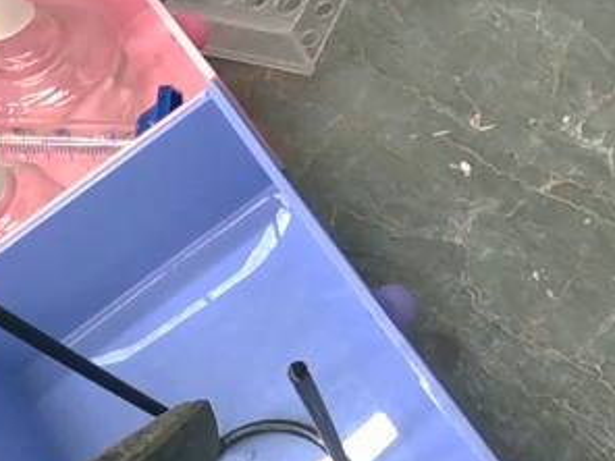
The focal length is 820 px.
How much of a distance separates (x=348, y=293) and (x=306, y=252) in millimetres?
31

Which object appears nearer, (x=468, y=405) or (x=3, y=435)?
(x=468, y=405)

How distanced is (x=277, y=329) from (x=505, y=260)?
10.6 centimetres

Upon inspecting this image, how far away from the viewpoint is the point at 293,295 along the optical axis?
373 millimetres

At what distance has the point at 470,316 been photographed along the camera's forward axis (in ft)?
1.121

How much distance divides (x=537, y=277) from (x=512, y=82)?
10.2 cm

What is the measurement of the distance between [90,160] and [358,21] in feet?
0.498

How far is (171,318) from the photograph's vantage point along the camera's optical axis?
0.391 metres

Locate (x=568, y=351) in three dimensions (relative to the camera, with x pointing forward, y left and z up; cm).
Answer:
(31.9, -10.6, -4.9)

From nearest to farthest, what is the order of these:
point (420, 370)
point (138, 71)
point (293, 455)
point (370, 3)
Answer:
point (420, 370) < point (293, 455) < point (370, 3) < point (138, 71)

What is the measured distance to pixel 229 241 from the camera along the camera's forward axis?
39.8cm

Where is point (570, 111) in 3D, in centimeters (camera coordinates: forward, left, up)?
(36.7, -12.1, 5.5)

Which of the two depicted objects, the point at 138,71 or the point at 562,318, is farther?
the point at 138,71

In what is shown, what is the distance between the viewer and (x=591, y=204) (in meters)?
0.343

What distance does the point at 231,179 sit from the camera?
15.23 inches

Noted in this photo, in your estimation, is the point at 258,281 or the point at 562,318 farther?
the point at 258,281

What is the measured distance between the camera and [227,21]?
421 millimetres

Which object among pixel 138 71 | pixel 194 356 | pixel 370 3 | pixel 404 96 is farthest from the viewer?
pixel 138 71

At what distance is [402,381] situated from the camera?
33.6 centimetres

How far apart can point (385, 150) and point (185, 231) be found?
102 mm

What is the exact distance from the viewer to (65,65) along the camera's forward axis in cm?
41.7

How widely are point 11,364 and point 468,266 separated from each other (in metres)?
0.218

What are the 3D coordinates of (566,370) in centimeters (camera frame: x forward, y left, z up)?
(31.6, -10.5, -5.7)
